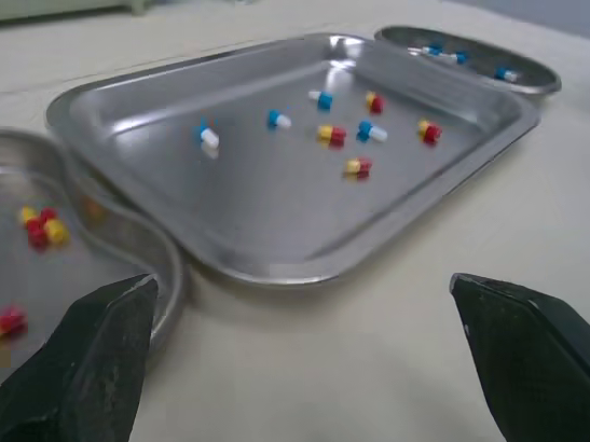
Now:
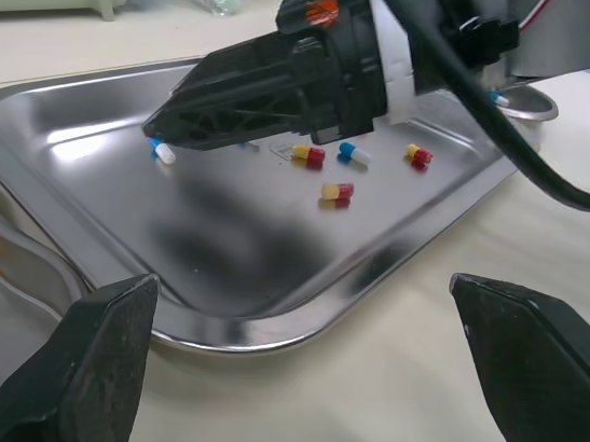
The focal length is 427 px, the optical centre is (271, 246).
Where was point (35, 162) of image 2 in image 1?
[105, 147]
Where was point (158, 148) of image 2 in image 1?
[202, 133]
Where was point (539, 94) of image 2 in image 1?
[546, 68]
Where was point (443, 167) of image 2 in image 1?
[452, 140]
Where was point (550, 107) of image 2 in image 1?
[553, 80]
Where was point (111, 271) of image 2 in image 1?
[190, 228]
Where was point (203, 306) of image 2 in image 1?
[255, 257]
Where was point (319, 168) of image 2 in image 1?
[341, 146]
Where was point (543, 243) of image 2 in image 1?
[538, 203]
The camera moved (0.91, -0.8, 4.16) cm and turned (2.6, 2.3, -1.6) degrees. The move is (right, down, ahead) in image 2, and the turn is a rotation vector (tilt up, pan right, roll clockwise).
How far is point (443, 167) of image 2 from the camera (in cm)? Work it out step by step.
Match in image 1: (452, 140)
Lens distortion: small
Without the rotation = (452, 140) rotated by (-2.6, -2.3, 1.6) degrees = (433, 167)
Shift in x = 433 - 443 = -10 px
Pixels from centre = 433 - 271 = 162 px
Depth = (focal length * move right - pixels from centre * move ahead) / shift = (427 * 0.91 - 162 * 4.16) / (-10) = (388.57 - 673.92) / (-10) = -285.35 / (-10) = 28.5 cm
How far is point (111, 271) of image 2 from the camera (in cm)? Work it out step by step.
Match in image 1: (190, 228)
Lens distortion: small
Without the rotation = (190, 228) rotated by (-2.6, -2.3, 1.6) degrees = (172, 245)
Shift in x = 172 - 111 = 61 px
Pixels from centre = 172 - 271 = -99 px
Depth = (focal length * move right - pixels from centre * move ahead) / shift = (427 * 0.91 - (-99) * 4.16) / 61 = (388.57 - (-411.84)) / 61 = 800.41 / 61 = 13.1 cm
